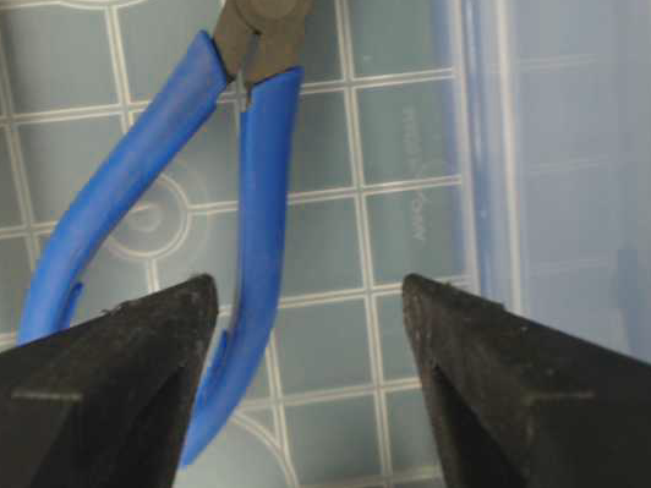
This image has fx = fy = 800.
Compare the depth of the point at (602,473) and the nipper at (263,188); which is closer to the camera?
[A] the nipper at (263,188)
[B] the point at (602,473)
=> B
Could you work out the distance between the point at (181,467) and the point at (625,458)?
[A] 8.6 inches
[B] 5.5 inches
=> B
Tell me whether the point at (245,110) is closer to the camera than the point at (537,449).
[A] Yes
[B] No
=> B
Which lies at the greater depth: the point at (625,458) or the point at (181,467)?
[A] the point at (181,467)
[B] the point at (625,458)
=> A
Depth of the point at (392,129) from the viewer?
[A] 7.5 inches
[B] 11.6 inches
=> A
